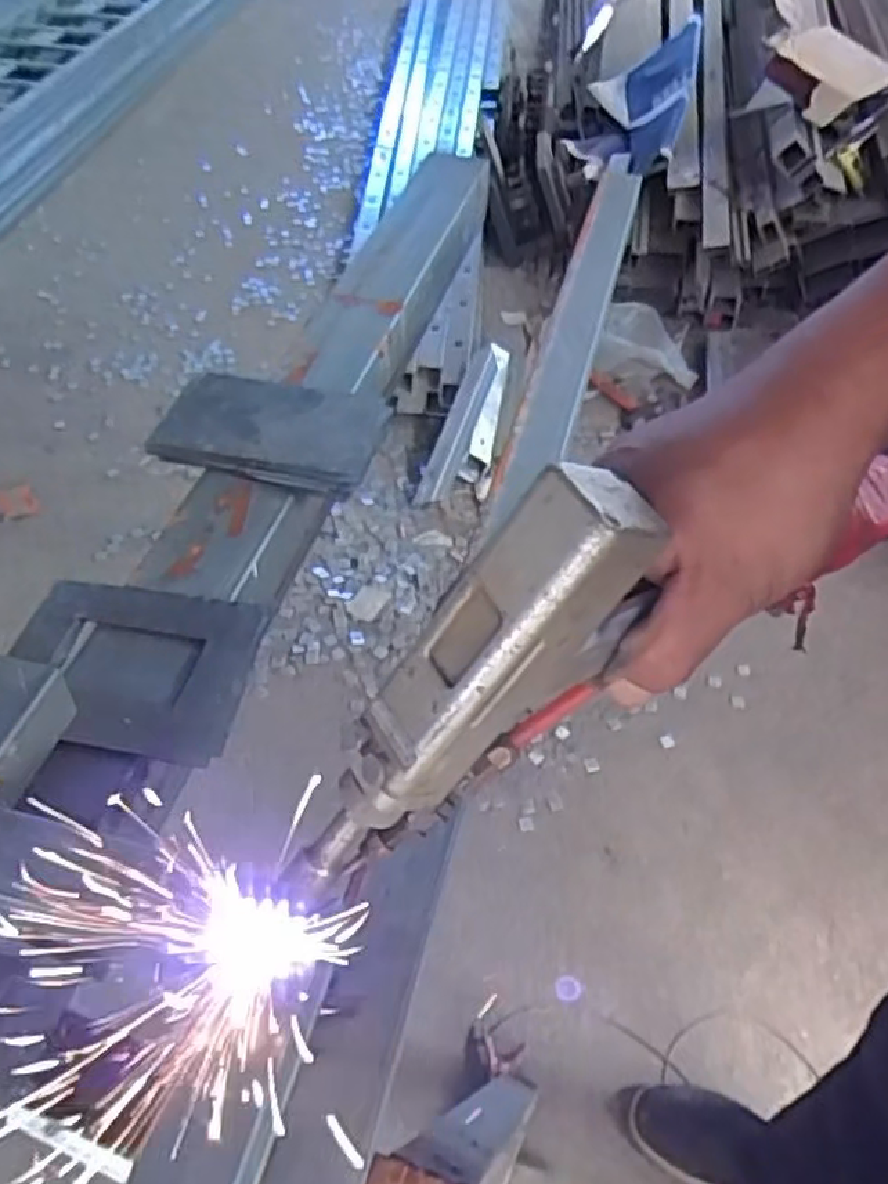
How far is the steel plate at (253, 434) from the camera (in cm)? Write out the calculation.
Edge pixels: (163, 417), (377, 450)
Real size: about 17.3 cm
Apparent size = sqrt((377 - 163)^2 + (450 - 417)^2) = 217 px
Focal length: about 900 px
Depth = focal length * real size / apparent size = 900 * 17.3 / 217 = 71.8 cm
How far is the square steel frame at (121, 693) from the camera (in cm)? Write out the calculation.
Edge pixels: (13, 645), (243, 693)
Real size: about 15.1 cm
Apparent size = sqrt((243 - 13)^2 + (693 - 645)^2) = 235 px
Depth = focal length * real size / apparent size = 900 * 15.1 / 235 = 57.8 cm
